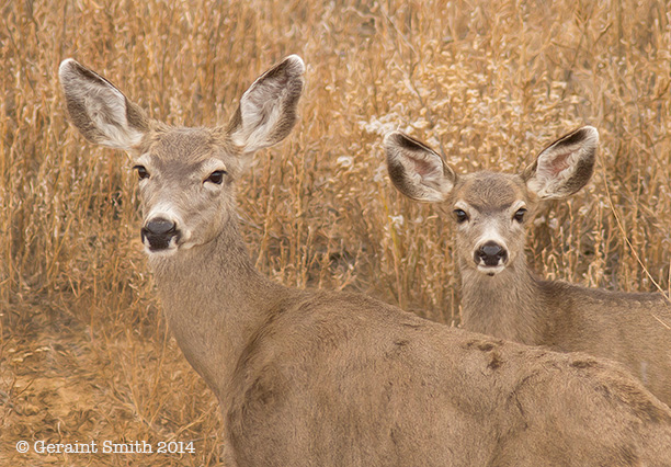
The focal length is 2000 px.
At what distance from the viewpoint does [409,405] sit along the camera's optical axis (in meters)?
7.62

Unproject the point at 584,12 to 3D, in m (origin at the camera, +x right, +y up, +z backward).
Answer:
(1.92, 1.70, -15.43)

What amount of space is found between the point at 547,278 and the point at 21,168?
3.95m

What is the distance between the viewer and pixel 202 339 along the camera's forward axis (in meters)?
9.15

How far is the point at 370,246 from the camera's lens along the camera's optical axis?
14437mm

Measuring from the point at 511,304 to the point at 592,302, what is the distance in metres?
0.49

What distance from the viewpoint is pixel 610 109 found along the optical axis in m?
15.5

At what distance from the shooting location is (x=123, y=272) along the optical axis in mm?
13555

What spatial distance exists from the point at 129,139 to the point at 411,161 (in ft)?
8.53

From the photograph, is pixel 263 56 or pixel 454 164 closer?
pixel 454 164

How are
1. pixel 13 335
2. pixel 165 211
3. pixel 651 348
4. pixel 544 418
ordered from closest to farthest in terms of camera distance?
pixel 544 418
pixel 165 211
pixel 651 348
pixel 13 335

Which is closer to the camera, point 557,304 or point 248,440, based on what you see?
point 248,440

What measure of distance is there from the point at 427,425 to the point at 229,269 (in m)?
2.15

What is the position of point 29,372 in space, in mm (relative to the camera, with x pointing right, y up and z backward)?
(-1950, -883, -12750)

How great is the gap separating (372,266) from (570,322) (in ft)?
9.64

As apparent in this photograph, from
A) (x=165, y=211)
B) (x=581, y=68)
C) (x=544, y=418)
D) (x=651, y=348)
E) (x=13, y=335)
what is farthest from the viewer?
(x=581, y=68)

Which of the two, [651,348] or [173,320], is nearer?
[173,320]

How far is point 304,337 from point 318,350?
0.20 m

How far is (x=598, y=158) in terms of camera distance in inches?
546

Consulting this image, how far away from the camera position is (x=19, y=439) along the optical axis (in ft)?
38.1

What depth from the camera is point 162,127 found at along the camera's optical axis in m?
10.3

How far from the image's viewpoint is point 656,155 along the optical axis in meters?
14.0

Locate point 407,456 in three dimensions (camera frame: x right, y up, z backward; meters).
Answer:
(0.27, -0.84, -7.50)
